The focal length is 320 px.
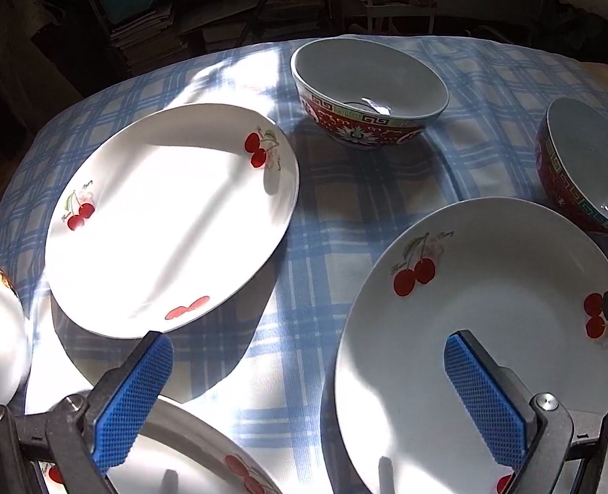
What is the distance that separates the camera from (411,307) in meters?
0.169

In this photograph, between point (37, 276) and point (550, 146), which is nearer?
point (550, 146)

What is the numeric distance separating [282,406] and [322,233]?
99 millimetres

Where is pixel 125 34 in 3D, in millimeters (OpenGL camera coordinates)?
(-502, 589, -652)

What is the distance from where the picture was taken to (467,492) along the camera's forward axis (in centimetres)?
11.3

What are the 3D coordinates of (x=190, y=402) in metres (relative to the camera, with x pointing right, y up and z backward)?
(-0.064, -0.087, -0.158)

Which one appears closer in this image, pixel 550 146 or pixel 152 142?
pixel 550 146

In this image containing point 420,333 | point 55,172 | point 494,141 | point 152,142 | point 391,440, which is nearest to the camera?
point 391,440

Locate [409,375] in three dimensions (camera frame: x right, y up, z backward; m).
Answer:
(0.056, -0.069, -0.156)

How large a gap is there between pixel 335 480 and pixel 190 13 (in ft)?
3.434

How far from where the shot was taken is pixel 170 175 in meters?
0.232

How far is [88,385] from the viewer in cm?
15.9

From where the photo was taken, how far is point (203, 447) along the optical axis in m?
0.139

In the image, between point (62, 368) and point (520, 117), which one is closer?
point (62, 368)

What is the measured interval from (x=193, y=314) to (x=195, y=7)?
0.970m

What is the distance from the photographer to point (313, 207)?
7.81 inches

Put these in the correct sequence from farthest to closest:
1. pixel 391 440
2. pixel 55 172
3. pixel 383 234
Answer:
pixel 55 172 → pixel 383 234 → pixel 391 440

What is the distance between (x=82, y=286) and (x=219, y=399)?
11.9 centimetres

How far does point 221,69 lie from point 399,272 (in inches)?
10.89

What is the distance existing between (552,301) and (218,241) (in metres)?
0.217

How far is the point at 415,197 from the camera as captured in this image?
0.658ft

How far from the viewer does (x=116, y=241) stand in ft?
0.681

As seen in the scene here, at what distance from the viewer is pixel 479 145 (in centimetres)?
21.2
